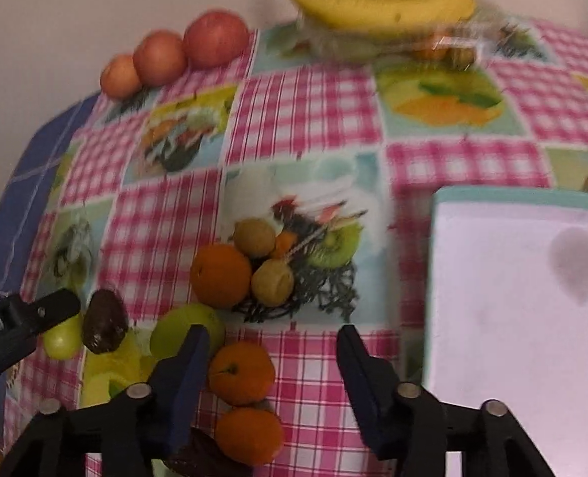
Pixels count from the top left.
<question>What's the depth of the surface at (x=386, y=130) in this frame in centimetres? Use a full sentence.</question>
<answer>Measured from the camera, the surface at (x=386, y=130) is 20.7 centimeters away.</answer>
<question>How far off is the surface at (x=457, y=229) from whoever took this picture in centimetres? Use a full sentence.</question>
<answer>The z-distance from the camera to the surface at (x=457, y=229) is 16.7 centimeters.</answer>
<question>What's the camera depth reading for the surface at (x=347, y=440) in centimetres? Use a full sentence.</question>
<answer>The surface at (x=347, y=440) lies at roughly 13.9 centimeters from the camera.</answer>
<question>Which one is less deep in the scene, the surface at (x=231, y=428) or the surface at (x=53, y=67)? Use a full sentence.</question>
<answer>Of the surface at (x=231, y=428) and the surface at (x=53, y=67), the camera is closer to the surface at (x=231, y=428).</answer>
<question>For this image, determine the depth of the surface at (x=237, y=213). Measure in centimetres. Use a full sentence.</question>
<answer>The distance between the lens and the surface at (x=237, y=213) is 21.8 centimeters.</answer>
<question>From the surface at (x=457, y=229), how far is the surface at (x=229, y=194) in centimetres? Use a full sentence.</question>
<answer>A string stretched from the surface at (x=457, y=229) to the surface at (x=229, y=194) would measure 16.0 centimeters.</answer>
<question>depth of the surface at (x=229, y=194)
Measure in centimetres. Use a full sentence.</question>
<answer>The distance between the lens and the surface at (x=229, y=194) is 22.6 centimeters.</answer>
